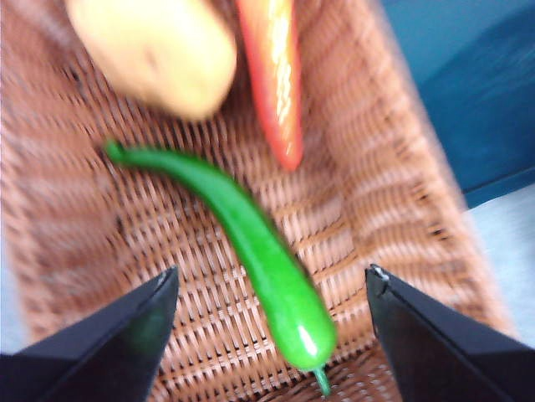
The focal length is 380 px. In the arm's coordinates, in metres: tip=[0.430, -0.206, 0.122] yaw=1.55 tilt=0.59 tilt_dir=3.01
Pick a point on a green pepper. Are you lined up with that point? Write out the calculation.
Green pepper: at (252, 235)
Going straight down, the gripper lands at: (265, 281)
Gap right in the image ≈ -0.007 m
Gap up in the image ≈ 0.024 m
Image right, in the arm's axes = (cos(yaw), sin(yaw)) = (cos(1.55), sin(1.55)) = (0.021, 1.000)
Image up, in the arm's axes = (-sin(yaw), cos(yaw)) = (-1.000, 0.021)
Move = gap right * image right + gap up * image up = -0.007 * (0.021, 1.000) + 0.024 * (-1.000, 0.021) = (-0.024, -0.006) m
Goal = tip + move = (0.430, -0.206) + (-0.024, -0.006) = (0.406, -0.212) m
Length of the move = sqrt((-0.024)^2 + (-0.006)^2) = 0.025 m
Lined up (within 0.02 m)? 0.025 >= 0.02, so no
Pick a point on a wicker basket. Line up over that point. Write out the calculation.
Wicker basket: at (393, 202)
Going straight down, the gripper lands at: (265, 281)
Gap right in the image ≈ 0.067 m
Gap up in the image ≈ 0.040 m
Image right, in the arm's axes = (cos(yaw), sin(yaw)) = (cos(1.55), sin(1.55)) = (0.021, 1.000)
Image up, in the arm's axes = (-sin(yaw), cos(yaw)) = (-1.000, 0.021)
Move = gap right * image right + gap up * image up = 0.067 * (0.021, 1.000) + 0.040 * (-1.000, 0.021) = (-0.039, 0.068) m
Goal = tip + move = (0.430, -0.206) + (-0.039, 0.068) = (0.391, -0.138) m
Length of the move = sqrt((-0.039)^2 + 0.068^2) = 0.078 m
Lined up to begin with (within 0.02 m)? 0.078 >= 0.02, so no
